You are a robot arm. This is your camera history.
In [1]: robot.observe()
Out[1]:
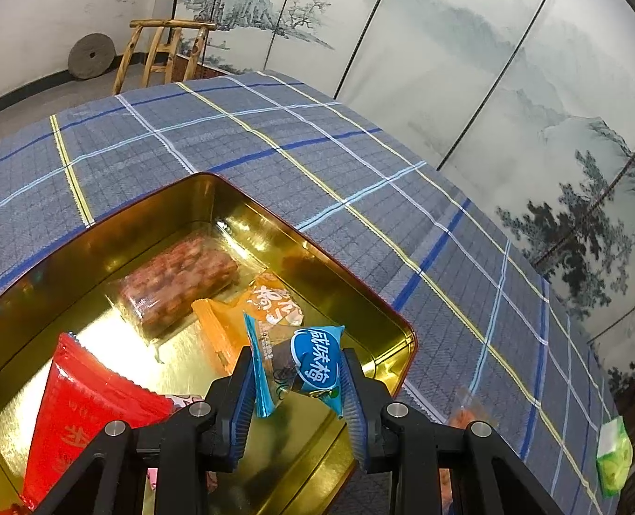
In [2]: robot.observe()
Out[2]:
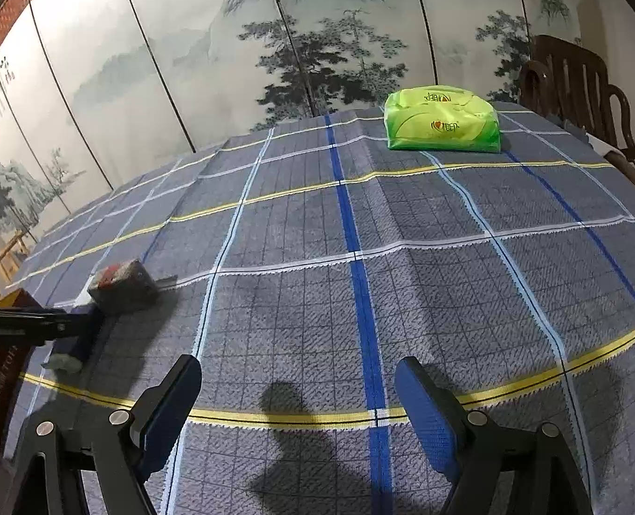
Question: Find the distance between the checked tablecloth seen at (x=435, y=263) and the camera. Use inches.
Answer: 6.7

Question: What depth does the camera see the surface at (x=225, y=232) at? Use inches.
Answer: 10.1

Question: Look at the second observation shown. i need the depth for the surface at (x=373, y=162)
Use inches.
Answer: 11.5

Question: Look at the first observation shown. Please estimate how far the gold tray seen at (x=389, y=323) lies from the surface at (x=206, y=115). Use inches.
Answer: 13.3

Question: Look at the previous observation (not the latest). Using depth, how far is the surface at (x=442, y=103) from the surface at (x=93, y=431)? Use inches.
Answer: 42.6

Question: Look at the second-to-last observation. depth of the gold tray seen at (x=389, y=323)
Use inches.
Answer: 6.3

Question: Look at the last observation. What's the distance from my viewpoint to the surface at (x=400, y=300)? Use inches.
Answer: 6.2

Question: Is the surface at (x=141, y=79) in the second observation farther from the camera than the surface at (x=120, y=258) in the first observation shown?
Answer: Yes

